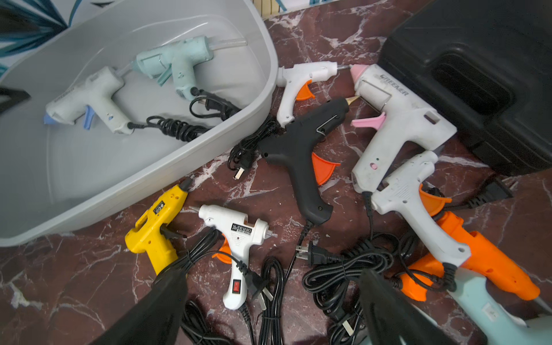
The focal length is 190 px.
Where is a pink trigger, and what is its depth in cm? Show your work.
Pixel: (372, 122)
Edges: (356, 127), (384, 119)
Apparent size = √((384 − 356)² + (127 − 119)²) = 29 px
Physical size ≈ 4.1 cm
Distance from the camera = focal length × physical size / apparent size = 190 × 4.1 / 29 = 26.9 cm
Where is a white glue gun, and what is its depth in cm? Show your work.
Pixel: (89, 95)
Edges: (88, 128), (95, 72)
Apparent size = √((95 − 88)² + (128 − 72)²) = 56 px
Physical size ≈ 10.2 cm
Distance from the camera = focal length × physical size / apparent size = 190 × 10.2 / 56 = 34.6 cm
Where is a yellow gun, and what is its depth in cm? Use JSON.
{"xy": [144, 239], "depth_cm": 28.6}
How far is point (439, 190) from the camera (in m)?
0.24
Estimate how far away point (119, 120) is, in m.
0.35
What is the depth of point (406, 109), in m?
0.26
